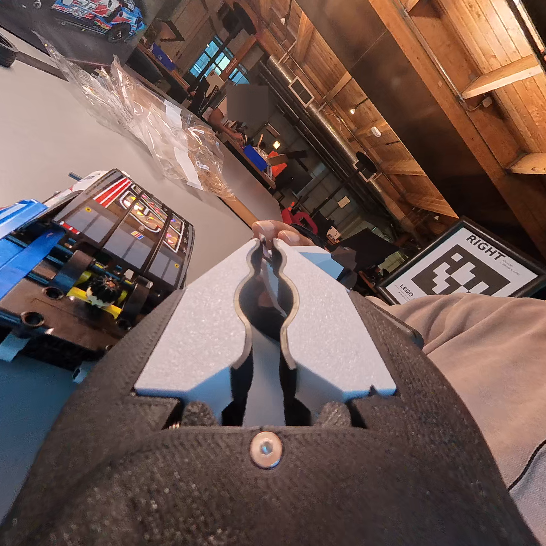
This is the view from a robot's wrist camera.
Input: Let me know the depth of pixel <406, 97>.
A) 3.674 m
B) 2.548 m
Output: A) 3.674 m
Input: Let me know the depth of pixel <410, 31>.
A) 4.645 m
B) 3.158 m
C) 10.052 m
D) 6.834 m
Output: B) 3.158 m
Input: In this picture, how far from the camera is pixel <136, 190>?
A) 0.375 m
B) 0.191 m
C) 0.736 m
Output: B) 0.191 m
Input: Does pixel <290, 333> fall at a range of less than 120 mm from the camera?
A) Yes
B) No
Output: A) Yes
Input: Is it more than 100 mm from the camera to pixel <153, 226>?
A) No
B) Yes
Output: B) Yes
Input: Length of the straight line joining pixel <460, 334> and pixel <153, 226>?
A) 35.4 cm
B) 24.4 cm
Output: A) 35.4 cm
